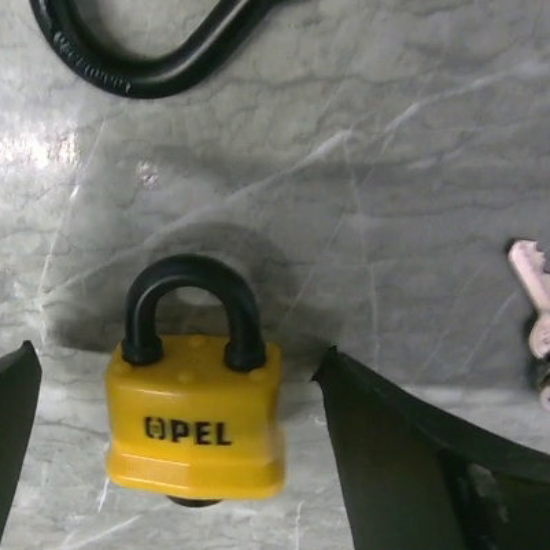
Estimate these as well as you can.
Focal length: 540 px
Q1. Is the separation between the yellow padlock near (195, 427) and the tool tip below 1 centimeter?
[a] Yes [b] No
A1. b

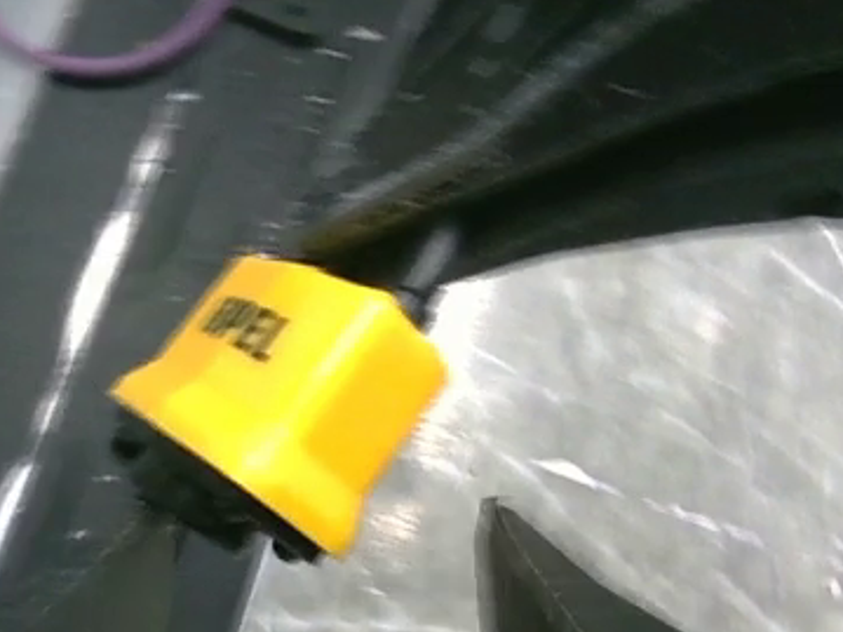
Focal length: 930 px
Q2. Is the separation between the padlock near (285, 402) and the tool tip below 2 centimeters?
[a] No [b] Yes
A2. a

